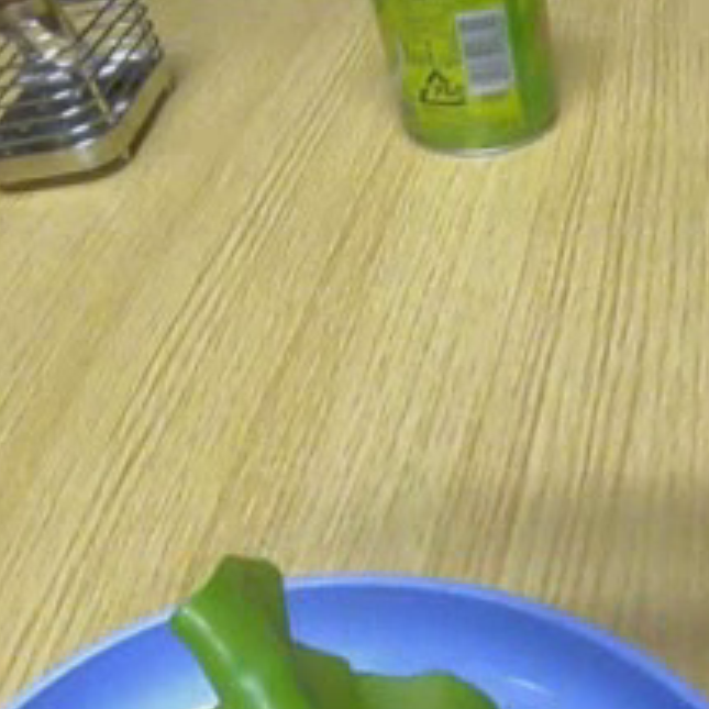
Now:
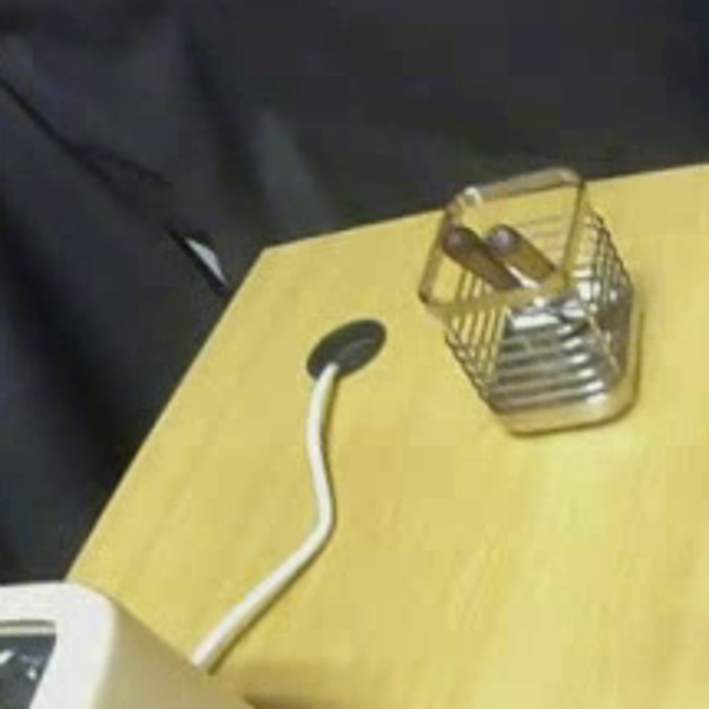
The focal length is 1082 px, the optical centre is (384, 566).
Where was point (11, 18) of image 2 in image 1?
out of view
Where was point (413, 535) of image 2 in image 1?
out of view
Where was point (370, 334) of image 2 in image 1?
out of view
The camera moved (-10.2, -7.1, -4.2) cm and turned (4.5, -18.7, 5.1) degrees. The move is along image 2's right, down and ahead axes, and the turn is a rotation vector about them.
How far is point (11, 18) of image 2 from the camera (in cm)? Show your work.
Same point in image 1: out of view, so can't triangulate
Estimated depth ~ 82.0 cm
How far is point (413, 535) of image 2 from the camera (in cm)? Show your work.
Same point in image 1: out of view, so can't triangulate
Estimated depth ~ 52.4 cm
